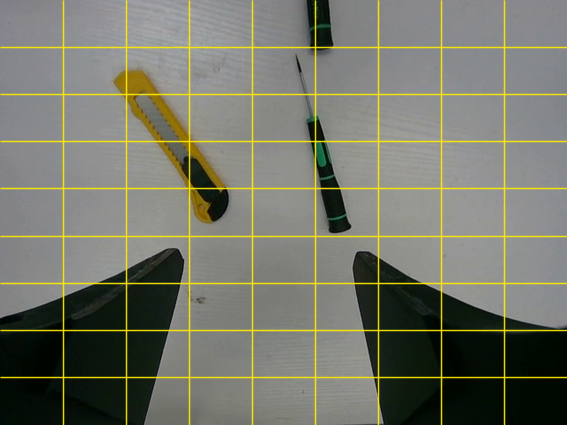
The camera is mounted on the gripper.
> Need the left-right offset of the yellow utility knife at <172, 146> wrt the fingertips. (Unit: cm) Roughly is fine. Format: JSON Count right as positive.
{"right_cm": -8}
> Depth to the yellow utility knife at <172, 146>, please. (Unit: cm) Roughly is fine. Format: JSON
{"value_cm": 27}
